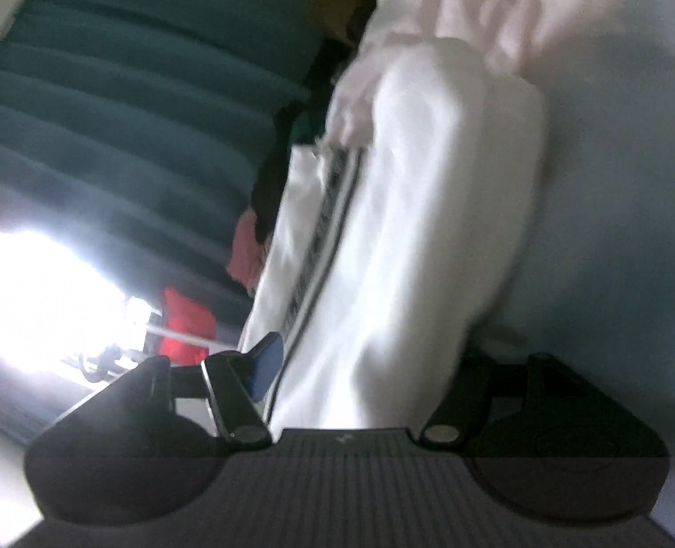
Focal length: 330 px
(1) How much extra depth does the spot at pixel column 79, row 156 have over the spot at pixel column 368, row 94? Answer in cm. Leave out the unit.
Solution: 65.6
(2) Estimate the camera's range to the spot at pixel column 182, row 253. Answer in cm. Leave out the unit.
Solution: 118.4
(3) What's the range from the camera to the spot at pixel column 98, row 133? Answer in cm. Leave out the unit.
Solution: 92.5
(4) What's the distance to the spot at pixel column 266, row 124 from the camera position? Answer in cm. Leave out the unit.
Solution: 112.3
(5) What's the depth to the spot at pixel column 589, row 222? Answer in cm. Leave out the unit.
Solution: 8.4
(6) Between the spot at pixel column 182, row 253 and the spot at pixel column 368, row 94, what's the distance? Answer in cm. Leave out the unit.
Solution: 111.4
